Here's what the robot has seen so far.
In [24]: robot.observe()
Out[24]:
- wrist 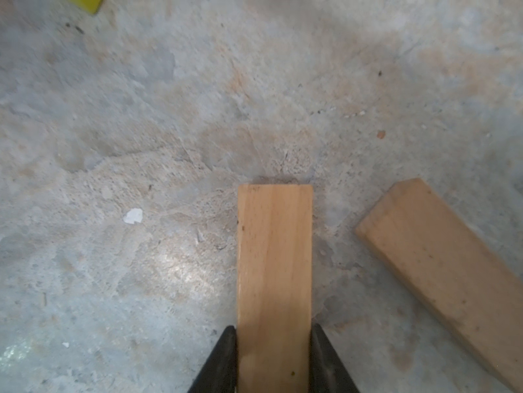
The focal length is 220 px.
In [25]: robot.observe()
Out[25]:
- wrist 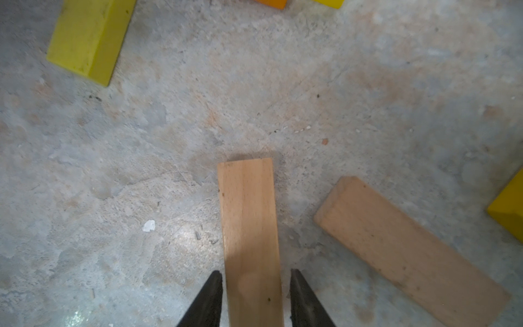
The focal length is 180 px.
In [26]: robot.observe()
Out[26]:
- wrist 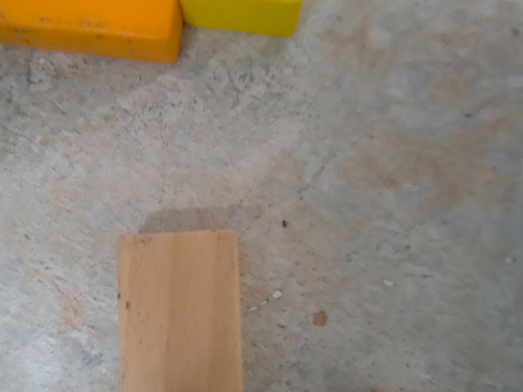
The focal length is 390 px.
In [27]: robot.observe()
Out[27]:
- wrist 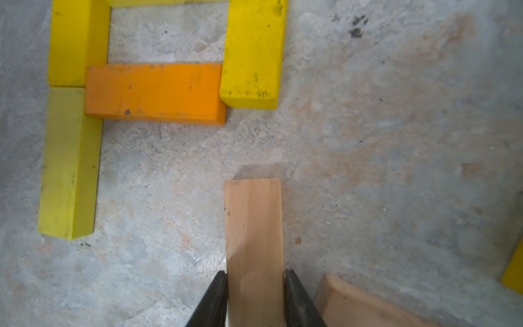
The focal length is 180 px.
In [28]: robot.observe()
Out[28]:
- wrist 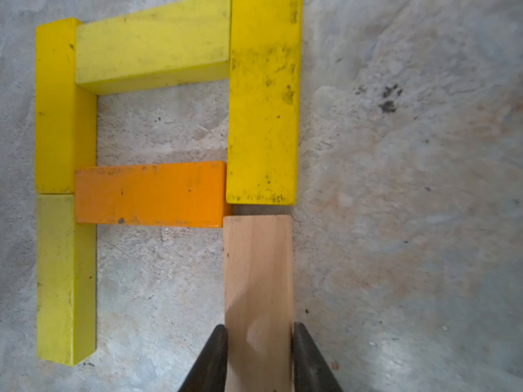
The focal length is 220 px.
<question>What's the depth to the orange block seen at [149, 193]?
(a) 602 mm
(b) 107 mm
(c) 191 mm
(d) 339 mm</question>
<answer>b</answer>
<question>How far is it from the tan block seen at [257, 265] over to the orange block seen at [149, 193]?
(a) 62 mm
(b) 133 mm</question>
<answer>a</answer>
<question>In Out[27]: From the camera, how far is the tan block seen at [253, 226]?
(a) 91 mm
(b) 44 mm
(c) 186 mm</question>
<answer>a</answer>
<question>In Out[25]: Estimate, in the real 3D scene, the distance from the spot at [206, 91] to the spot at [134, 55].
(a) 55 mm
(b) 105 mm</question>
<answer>a</answer>
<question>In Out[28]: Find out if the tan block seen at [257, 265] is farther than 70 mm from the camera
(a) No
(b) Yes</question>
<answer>b</answer>
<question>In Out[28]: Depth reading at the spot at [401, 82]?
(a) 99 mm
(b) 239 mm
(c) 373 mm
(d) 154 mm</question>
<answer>a</answer>
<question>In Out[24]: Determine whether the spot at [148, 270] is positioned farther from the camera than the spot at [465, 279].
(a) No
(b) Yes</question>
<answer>b</answer>
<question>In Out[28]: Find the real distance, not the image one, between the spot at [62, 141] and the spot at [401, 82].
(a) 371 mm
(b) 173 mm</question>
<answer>b</answer>
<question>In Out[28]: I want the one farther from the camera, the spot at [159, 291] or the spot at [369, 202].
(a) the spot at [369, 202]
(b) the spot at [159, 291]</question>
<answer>b</answer>
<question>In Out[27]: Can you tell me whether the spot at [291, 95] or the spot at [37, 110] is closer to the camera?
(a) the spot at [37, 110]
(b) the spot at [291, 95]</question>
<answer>b</answer>
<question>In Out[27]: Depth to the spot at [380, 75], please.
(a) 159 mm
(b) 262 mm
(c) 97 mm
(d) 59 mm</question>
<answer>c</answer>
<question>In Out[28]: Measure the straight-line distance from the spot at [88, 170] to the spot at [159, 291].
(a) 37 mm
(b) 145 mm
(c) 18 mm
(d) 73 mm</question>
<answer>d</answer>
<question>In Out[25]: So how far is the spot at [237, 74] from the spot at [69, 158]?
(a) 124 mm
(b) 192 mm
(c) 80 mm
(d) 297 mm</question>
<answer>a</answer>
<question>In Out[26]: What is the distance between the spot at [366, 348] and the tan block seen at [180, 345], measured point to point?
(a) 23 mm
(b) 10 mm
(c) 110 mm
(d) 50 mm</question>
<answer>d</answer>
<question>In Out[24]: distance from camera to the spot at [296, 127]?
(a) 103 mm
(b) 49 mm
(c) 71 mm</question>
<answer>a</answer>
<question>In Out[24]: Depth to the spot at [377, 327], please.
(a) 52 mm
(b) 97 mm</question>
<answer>b</answer>
